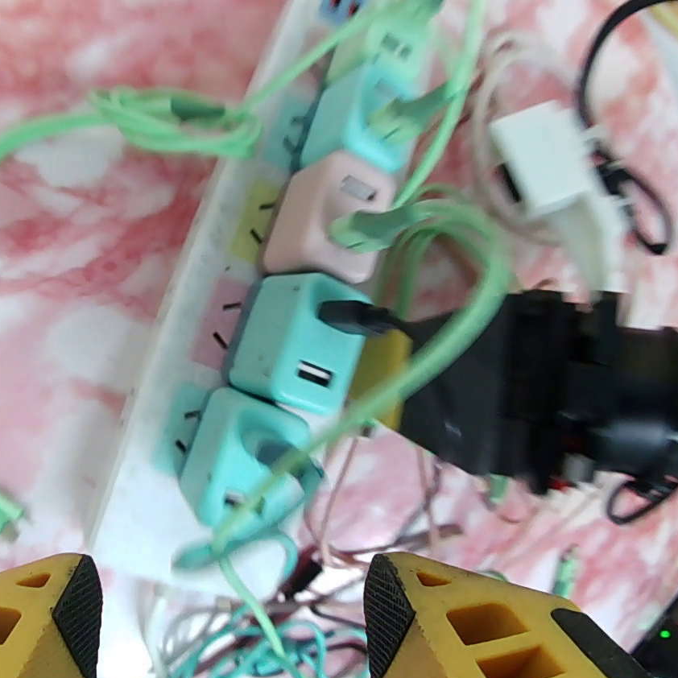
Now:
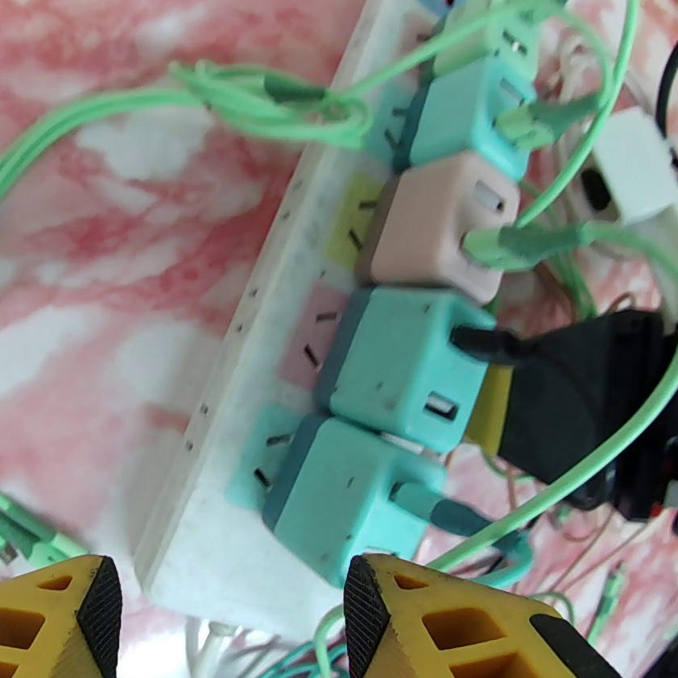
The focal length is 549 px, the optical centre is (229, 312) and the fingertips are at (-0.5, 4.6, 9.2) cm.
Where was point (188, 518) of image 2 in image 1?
[121, 485]
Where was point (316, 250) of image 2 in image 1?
[220, 249]
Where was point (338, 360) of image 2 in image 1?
[237, 341]
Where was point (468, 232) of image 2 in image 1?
[334, 220]
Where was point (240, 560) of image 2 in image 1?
[167, 521]
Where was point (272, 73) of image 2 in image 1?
[181, 93]
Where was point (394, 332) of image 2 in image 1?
[273, 312]
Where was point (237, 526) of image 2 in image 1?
[163, 490]
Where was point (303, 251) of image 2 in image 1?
[209, 250]
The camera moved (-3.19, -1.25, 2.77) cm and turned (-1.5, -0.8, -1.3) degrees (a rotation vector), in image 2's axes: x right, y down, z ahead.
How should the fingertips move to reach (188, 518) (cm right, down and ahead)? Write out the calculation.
Same point in image 1: (121, 485)
Lens distortion: too large to triangulate
Depth ≈ 16.0 cm
Right of the camera ≈ -1.3 cm
Down from the camera ≈ 6.4 cm
From the fingertips = (right, down, depth) - fingertips = (-1.3, 6.4, 16.0) - (-0.5, 4.6, 9.2) = (-0.8, 1.8, 6.8) cm
If I closed now, would that point be between the fingertips? no
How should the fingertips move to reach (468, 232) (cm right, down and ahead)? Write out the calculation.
Same point in image 1: (334, 220)
Lens distortion: too large to triangulate
Depth ≈ 13.7 cm
Right of the camera ≈ 6.5 cm
Down from the camera ≈ -2.2 cm
From the fingertips = (right, down, depth) - fingertips = (6.5, -2.2, 13.7) - (-0.5, 4.6, 9.2) = (7.0, -6.8, 4.5) cm
If I closed now, would that point be between the fingertips? no
